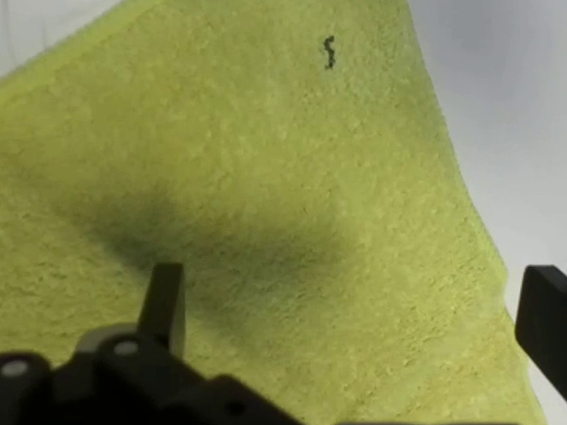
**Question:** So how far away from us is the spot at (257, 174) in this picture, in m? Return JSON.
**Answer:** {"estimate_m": 0.199}

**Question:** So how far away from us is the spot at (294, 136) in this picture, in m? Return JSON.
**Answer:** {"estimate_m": 0.201}

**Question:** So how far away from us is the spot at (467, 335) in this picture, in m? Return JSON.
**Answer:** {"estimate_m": 0.258}

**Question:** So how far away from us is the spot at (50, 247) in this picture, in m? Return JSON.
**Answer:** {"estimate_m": 0.176}

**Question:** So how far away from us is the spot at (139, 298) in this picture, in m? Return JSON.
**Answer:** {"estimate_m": 0.192}

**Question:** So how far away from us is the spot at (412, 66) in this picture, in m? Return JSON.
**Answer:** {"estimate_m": 0.213}

